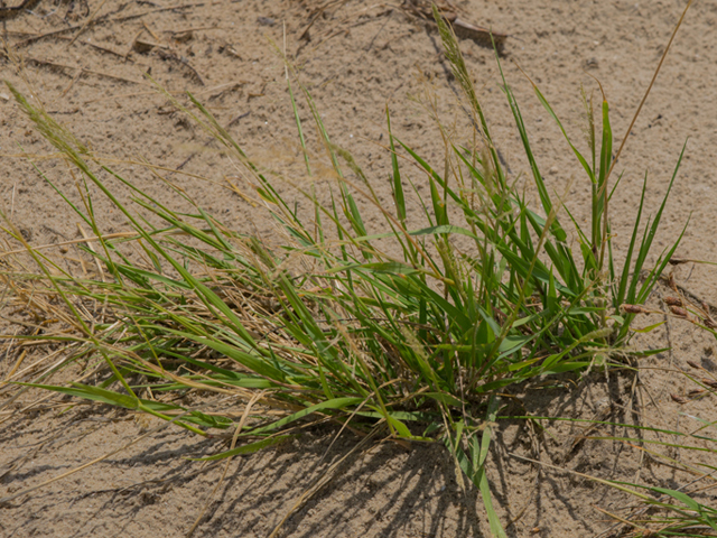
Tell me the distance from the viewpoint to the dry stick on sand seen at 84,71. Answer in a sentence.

The camera sees the dry stick on sand seen at 84,71 at a depth of 0.617 m.

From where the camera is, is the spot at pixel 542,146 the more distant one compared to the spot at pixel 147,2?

No

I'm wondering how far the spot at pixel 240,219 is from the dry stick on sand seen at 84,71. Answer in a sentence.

A straight line from the dry stick on sand seen at 84,71 to the spot at pixel 240,219 would be 0.207 m long.

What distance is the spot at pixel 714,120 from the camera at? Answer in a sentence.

By my estimate, the spot at pixel 714,120 is 0.540 m from the camera.

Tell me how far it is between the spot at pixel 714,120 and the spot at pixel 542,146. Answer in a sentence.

Measured point to point, the spot at pixel 714,120 and the spot at pixel 542,146 are 0.123 m apart.

